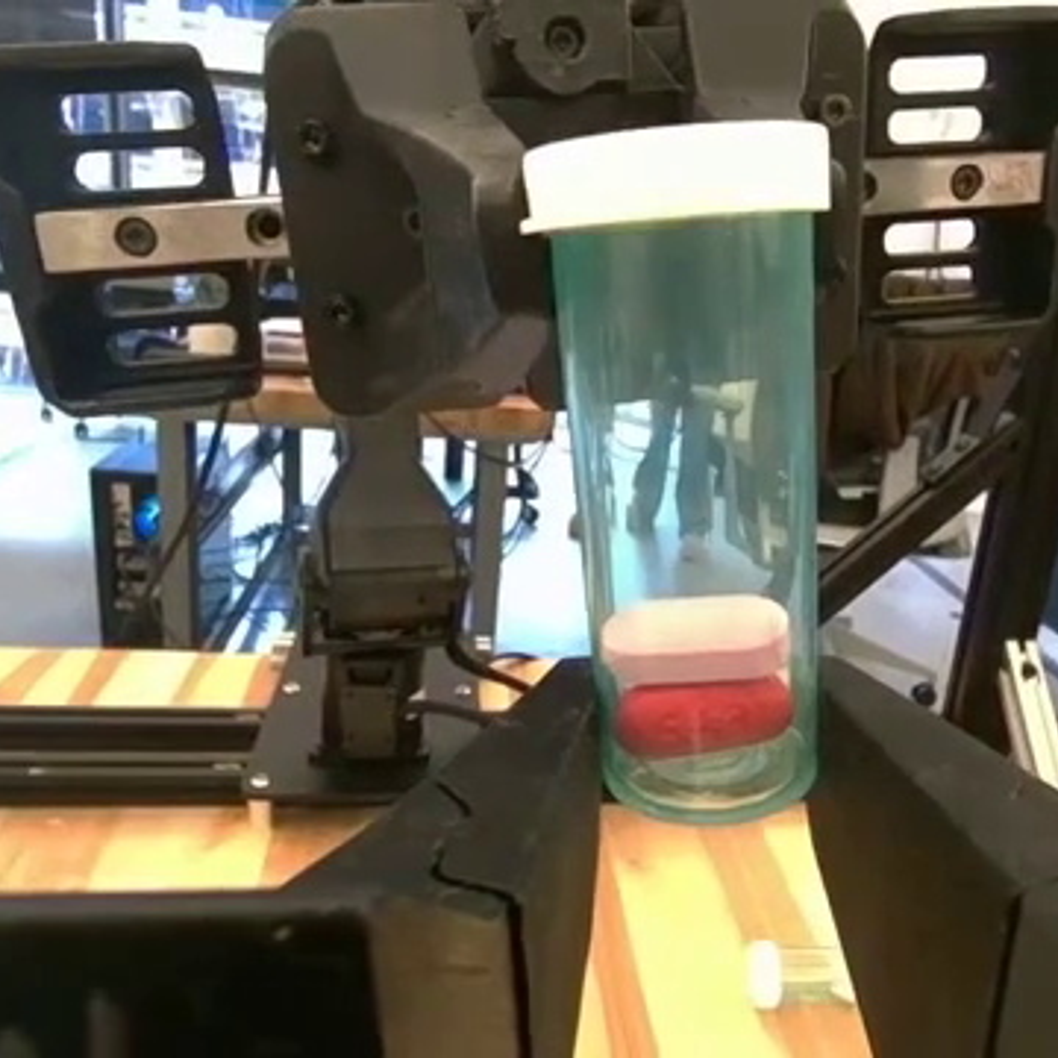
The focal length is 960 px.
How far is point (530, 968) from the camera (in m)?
0.063
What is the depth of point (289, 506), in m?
2.580
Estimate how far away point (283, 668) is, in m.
0.612
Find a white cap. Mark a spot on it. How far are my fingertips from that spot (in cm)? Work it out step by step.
Where the fingertips would meet: at (697, 704), depth ≈ 11.0 cm
White cap: at (721, 166), depth ≈ 8.1 cm
Ahead = object depth - fingertip depth = 8.1 - 11.0 = -2.9 cm
Right of the fingertips ≈ -0.1 cm
Down from the fingertips ≈ -5.1 cm
Total distance = √(ahead² + right² + down²) = √((-2.9)² + (-0.1)² + (-5.1)²) = 5.9 cm
